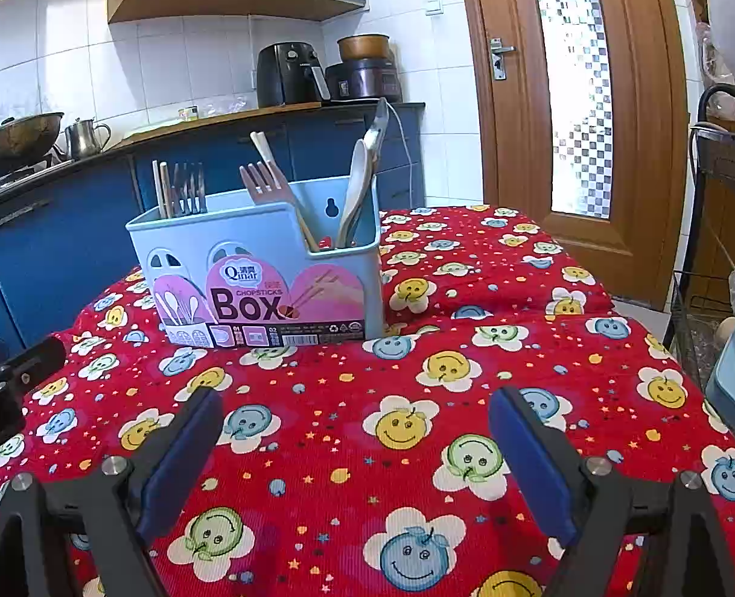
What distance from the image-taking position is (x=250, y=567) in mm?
117

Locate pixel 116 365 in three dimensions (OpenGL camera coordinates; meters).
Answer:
(-0.212, -0.059, -0.258)

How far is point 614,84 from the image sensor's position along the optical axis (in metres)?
0.965

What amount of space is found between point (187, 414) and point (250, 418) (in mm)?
121

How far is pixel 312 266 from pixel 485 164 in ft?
4.667

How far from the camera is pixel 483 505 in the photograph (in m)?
0.133

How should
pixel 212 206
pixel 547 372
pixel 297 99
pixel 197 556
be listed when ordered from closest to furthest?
pixel 197 556 < pixel 547 372 < pixel 212 206 < pixel 297 99

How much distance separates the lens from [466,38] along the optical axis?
1210mm

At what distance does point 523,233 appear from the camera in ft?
1.397

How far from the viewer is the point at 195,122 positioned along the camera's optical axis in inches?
28.55

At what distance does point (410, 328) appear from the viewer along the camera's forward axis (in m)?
0.299

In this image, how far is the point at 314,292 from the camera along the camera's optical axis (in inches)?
9.78

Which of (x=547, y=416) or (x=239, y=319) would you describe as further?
(x=239, y=319)

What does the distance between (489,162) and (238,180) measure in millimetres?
1037

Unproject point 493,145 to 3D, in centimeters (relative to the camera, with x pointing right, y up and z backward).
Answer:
(52.8, 63.1, -137.8)

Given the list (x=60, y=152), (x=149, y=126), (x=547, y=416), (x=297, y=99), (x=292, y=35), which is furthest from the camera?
(x=292, y=35)

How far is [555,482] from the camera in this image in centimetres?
6.8

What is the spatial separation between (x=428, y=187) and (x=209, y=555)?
169.9 cm

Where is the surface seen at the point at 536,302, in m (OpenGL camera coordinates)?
(0.146, -0.004, -0.297)

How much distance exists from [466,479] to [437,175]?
5.293 feet

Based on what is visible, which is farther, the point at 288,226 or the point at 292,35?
the point at 292,35

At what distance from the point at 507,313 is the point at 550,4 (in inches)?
55.97
